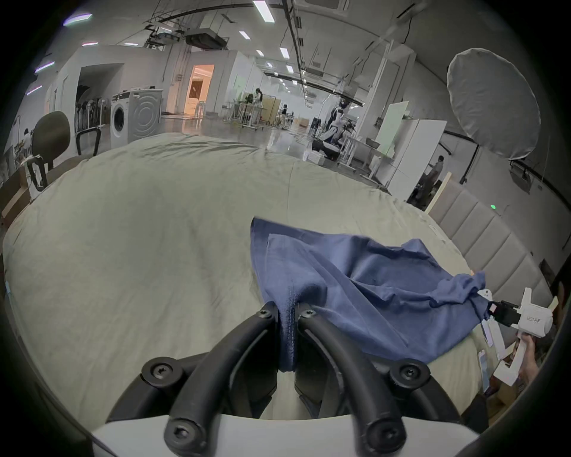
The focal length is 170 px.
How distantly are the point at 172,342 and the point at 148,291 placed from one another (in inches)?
3.02

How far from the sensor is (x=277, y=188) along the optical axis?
1.645 ft

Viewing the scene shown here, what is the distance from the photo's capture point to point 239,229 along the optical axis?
313mm

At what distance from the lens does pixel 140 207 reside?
0.267m

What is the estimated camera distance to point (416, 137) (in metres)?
2.298

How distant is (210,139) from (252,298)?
2.986 feet

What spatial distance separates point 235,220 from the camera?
329 mm

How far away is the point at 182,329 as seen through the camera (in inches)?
5.88

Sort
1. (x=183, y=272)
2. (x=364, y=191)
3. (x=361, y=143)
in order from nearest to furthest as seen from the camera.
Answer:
1. (x=183, y=272)
2. (x=364, y=191)
3. (x=361, y=143)

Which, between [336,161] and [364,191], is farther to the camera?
[336,161]

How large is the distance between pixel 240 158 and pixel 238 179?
0.209 metres

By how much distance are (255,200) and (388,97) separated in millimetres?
6526

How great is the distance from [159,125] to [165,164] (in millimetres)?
2324

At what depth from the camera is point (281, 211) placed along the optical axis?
40.7 centimetres

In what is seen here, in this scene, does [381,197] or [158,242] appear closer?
[158,242]

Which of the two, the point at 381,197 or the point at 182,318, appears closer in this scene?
the point at 182,318

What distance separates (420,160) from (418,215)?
2.167 metres

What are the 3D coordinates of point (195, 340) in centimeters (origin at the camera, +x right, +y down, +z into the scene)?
(-10.2, 12.6, 14.6)

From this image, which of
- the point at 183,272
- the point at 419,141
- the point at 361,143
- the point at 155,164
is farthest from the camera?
the point at 361,143

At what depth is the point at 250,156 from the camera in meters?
0.698

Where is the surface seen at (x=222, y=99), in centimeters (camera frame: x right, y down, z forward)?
(-239.8, -492.3, 488.6)

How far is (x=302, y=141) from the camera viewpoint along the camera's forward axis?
186.62 inches

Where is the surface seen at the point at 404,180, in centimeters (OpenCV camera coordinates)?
(218.7, -90.4, 254.0)
